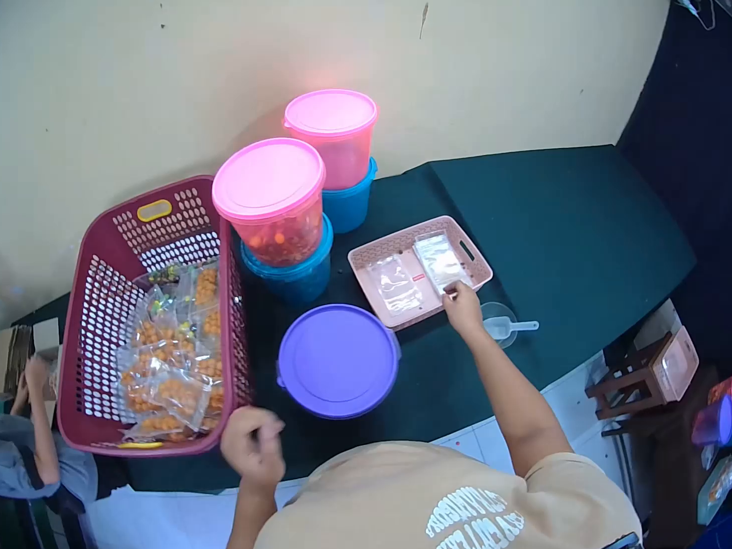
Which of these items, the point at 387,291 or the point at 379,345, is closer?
the point at 379,345

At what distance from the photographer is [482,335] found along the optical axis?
518 mm

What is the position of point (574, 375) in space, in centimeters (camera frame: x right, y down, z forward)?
(122.2, 58.2, 141.1)

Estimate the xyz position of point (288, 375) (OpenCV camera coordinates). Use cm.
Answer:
(-13.3, 17.5, 49.5)

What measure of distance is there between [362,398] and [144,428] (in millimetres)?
475

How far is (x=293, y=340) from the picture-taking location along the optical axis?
1.723 feet

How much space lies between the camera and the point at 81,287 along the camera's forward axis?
18.89 inches

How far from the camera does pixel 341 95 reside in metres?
0.613

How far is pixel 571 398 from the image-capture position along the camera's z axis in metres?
1.375

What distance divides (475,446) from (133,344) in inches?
58.38

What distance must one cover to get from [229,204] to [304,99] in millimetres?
312

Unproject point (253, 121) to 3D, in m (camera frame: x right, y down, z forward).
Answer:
(-0.288, -0.397, 0.678)

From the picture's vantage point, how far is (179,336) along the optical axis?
60.0cm

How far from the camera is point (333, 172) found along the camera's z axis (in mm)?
712

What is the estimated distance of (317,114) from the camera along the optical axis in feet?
1.946

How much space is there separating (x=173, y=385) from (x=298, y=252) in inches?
15.09

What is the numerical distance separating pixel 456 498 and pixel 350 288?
605 mm

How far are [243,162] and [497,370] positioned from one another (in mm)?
576

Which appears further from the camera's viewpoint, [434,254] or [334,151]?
[434,254]

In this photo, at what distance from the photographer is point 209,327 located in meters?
0.589

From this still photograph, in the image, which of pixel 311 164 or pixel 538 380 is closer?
pixel 311 164

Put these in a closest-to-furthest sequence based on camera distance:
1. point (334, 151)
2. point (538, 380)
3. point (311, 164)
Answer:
point (311, 164) → point (334, 151) → point (538, 380)

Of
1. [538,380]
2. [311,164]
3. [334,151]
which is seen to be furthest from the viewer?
[538,380]
